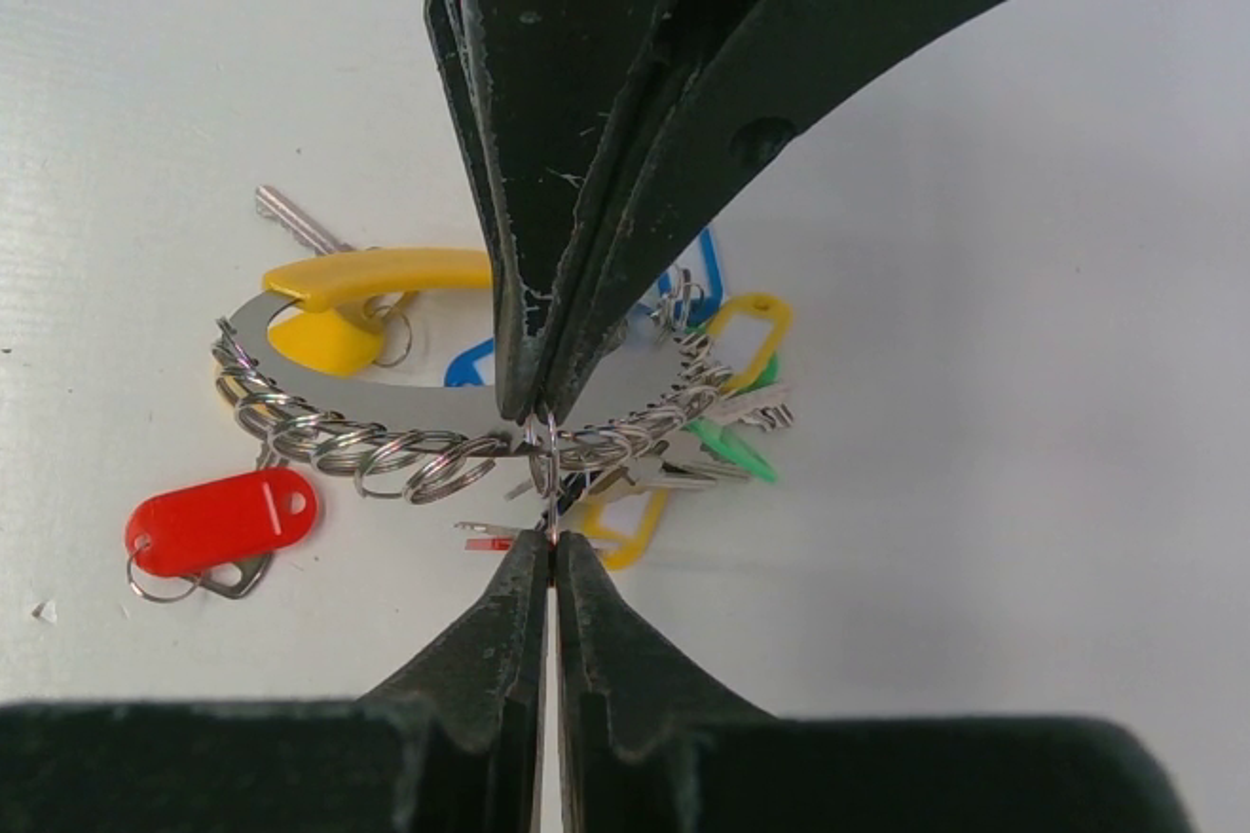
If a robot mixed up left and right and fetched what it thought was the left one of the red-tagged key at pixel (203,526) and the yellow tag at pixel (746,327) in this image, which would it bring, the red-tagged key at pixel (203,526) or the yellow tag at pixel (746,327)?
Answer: the yellow tag
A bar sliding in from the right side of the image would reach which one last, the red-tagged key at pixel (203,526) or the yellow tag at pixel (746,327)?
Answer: the red-tagged key
